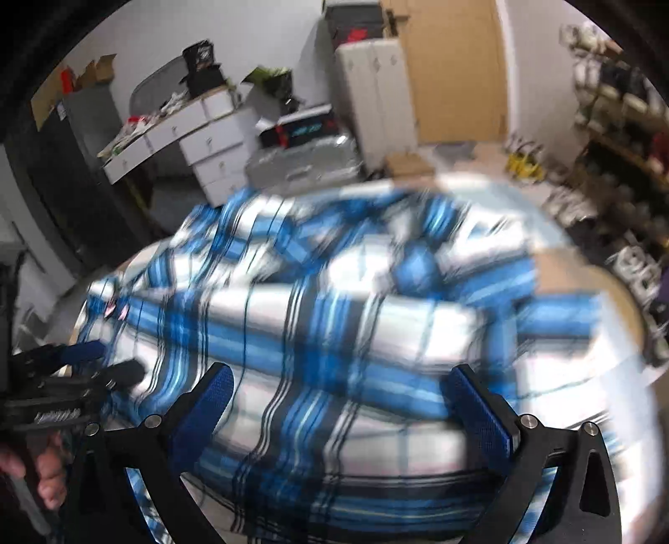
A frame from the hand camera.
How far is the point at (335, 315) from where the picture was taken? 139 mm
what's the real distance the point at (196, 258) to the point at (266, 227) 89 mm
what is distance of the point at (266, 227) to the camera 263 mm
Give an estimate of the distance between the point at (357, 198) and the point at (371, 90). 946 mm
